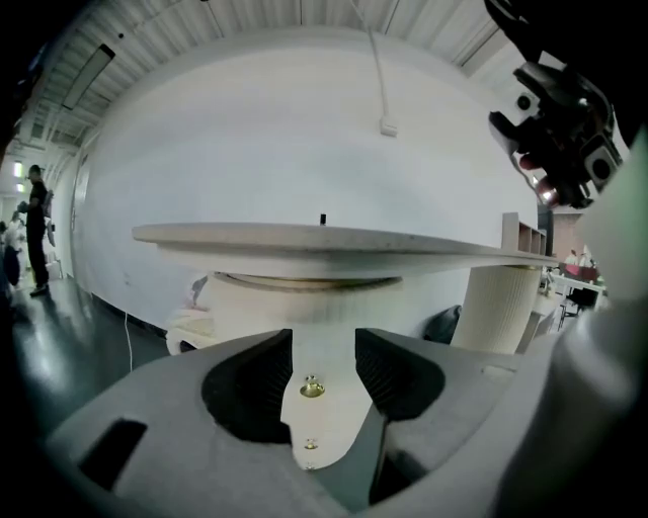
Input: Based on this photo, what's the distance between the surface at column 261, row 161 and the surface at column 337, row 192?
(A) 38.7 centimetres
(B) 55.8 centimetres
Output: A
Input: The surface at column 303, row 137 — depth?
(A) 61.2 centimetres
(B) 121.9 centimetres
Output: A
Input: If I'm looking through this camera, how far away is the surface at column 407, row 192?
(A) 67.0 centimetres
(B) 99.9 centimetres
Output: A
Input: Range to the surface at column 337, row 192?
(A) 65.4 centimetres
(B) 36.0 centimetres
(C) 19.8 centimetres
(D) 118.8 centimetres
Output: A
